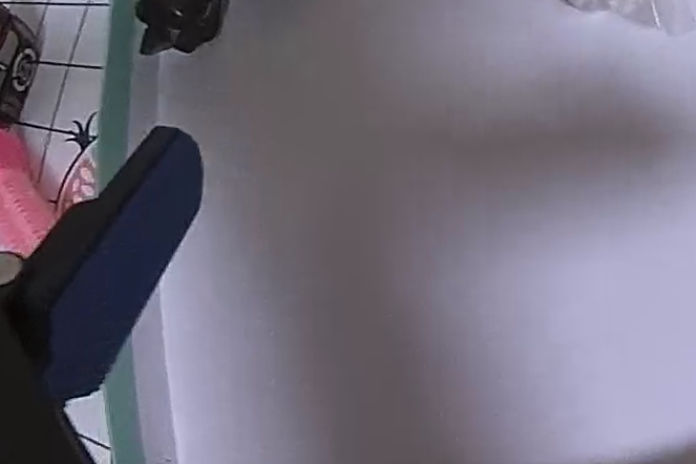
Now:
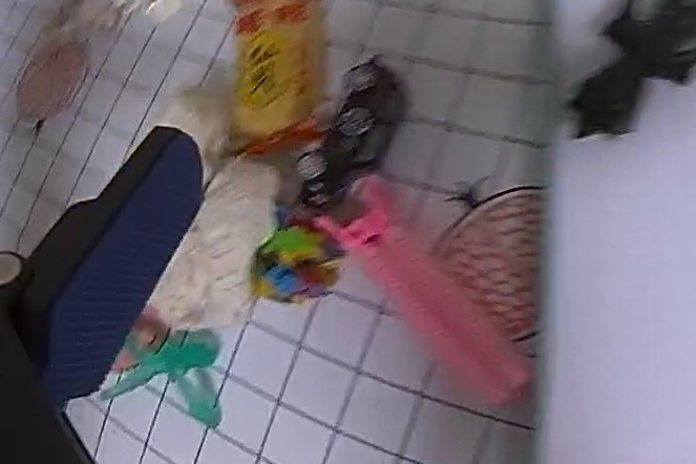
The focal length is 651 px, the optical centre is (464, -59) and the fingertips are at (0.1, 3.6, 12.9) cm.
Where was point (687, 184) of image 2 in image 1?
[283, 90]
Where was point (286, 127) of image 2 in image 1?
out of view
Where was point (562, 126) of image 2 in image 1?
[135, 42]
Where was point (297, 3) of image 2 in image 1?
out of view
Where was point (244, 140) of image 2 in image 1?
out of view
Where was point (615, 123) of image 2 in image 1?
[182, 31]
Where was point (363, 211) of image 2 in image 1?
out of view
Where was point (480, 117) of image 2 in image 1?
[94, 49]
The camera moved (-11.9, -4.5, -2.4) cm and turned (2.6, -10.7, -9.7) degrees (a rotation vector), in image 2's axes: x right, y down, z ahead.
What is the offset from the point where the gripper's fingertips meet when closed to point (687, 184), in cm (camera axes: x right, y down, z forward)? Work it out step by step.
Same point in image 1: (283, 90)
Lens distortion: too large to triangulate
Estimated depth ≈ 23.4 cm
Right of the camera ≈ 8.8 cm
Down from the camera ≈ 9.6 cm
Offset = (right, down, depth) - fingertips = (8.8, 9.6, 23.4) - (0.1, 3.6, 12.9) = (8.7, 6.0, 10.5) cm
Between the fingers? no
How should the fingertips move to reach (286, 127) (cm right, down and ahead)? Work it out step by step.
Same point in image 1: out of view, so can't triangulate
Estimated depth ≈ 27.6 cm
Right of the camera ≈ -8.0 cm
Down from the camera ≈ 8.4 cm
Offset = (right, down, depth) - fingertips = (-8.0, 8.4, 27.6) - (0.1, 3.6, 12.9) = (-8.1, 4.8, 14.7) cm
Between the fingers? no
